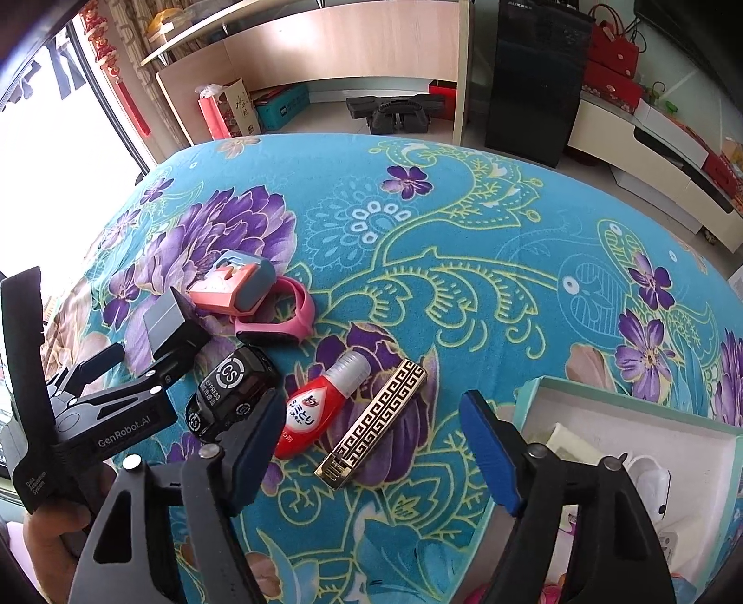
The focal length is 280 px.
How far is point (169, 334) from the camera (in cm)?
15.2
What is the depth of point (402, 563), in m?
0.112
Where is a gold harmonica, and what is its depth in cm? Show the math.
Pixel: (367, 430)
Endpoints: (361, 414), (384, 433)
Size in the image = √((384 − 361)² + (433 − 414)²) = 30 px
Physical size ≈ 1.5 cm
Depth = focal length × physical size ÷ size in the image = 280 × 1.5 ÷ 30 = 14.0 cm
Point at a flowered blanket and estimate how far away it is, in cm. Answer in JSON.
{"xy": [488, 269], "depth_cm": 18.2}
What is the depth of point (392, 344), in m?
0.172
